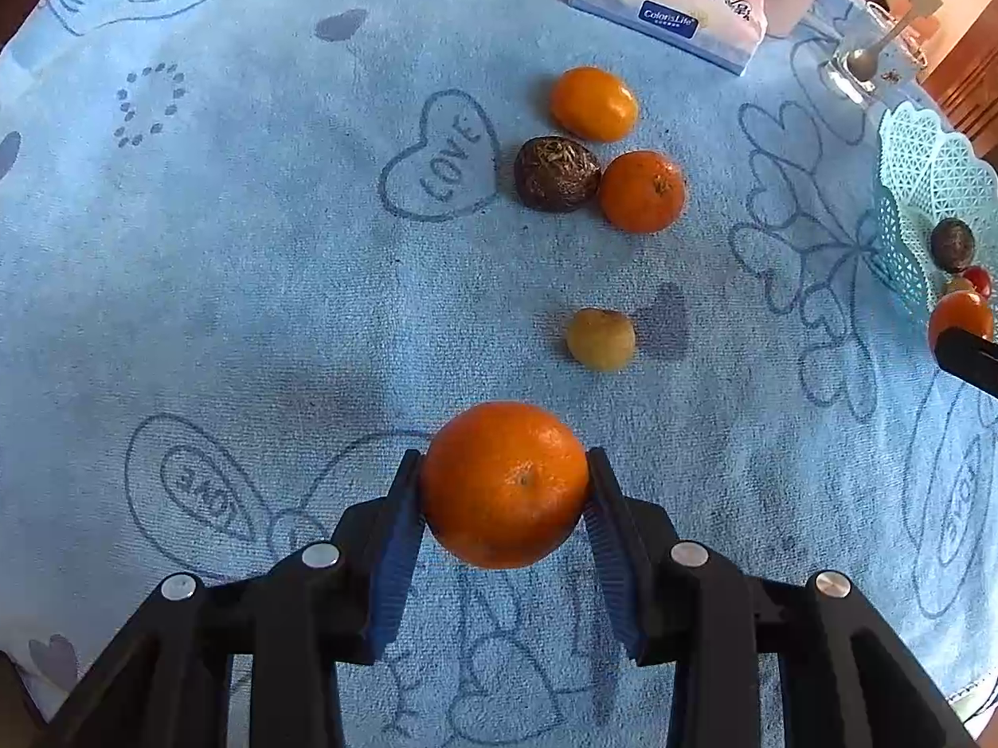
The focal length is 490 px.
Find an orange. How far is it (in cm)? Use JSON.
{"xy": [506, 471], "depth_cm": 9.8}
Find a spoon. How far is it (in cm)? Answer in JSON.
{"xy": [865, 60], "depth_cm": 26.8}
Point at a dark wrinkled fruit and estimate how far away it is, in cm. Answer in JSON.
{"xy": [555, 172], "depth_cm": 20.6}
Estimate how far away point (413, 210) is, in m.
0.212
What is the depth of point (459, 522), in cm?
9.8
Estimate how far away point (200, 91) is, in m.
0.214
